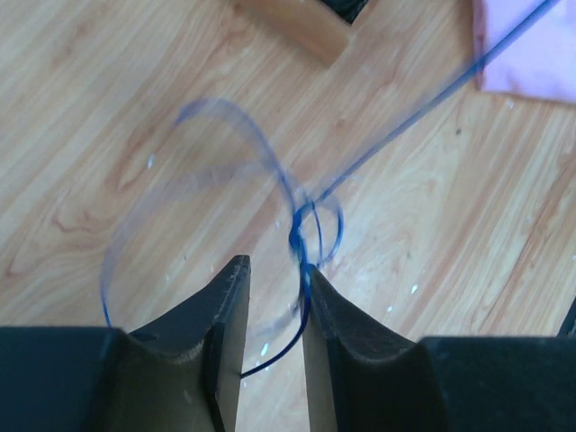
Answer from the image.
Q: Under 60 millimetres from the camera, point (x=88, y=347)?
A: yes
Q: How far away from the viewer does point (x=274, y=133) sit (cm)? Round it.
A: It's roughly 29 centimetres from the lens.
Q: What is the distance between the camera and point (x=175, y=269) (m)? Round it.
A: Estimated at 0.26 metres.
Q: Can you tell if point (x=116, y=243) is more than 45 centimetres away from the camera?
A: no
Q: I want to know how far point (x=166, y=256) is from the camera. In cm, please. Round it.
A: Approximately 26 centimetres.
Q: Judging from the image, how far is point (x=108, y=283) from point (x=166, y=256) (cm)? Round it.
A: 4 centimetres
